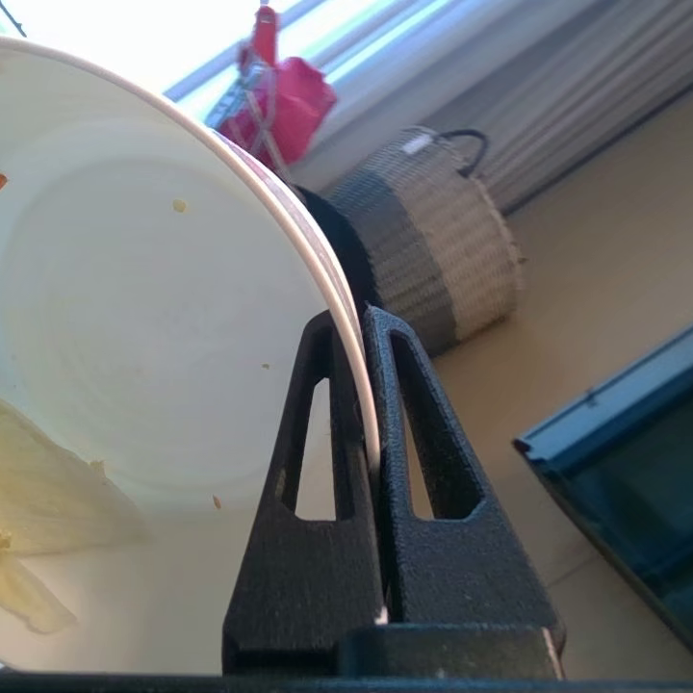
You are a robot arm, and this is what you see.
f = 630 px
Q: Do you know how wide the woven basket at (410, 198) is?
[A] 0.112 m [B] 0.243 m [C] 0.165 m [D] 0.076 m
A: [B]
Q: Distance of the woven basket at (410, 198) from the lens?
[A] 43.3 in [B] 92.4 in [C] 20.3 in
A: [A]
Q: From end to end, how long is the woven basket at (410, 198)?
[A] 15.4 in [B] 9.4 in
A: [A]
